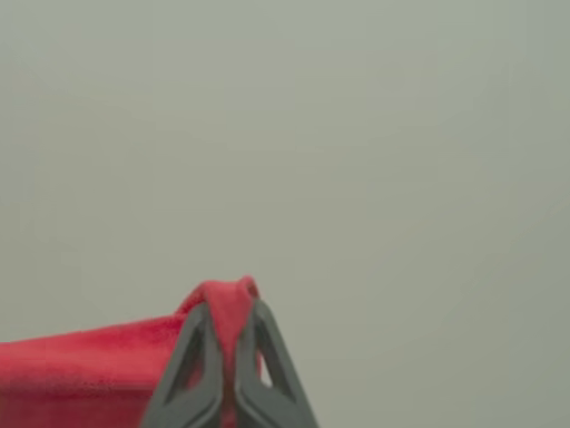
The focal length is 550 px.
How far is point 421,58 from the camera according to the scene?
0.451 meters

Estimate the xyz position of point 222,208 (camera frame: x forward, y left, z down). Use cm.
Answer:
(47.2, 5.4, -0.4)

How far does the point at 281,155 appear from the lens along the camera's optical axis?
0.462 m

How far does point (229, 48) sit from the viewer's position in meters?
0.458

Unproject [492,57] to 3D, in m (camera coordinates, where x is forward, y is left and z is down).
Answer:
(0.447, -0.155, -0.117)

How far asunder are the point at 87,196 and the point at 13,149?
7.8 centimetres

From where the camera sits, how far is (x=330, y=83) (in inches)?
17.94

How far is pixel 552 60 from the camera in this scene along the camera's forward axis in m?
0.445

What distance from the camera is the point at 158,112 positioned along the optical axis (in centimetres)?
46.5

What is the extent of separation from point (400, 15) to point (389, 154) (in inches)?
4.12

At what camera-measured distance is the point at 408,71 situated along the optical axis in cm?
45.2

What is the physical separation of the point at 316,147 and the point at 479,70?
0.439ft

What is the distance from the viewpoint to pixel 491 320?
471mm

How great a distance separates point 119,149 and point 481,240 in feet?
1.023

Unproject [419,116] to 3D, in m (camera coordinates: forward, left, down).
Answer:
(0.456, -0.104, -0.075)

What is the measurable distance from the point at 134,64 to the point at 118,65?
1.4 cm

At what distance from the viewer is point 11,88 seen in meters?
0.470

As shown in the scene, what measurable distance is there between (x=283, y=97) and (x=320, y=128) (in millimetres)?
39
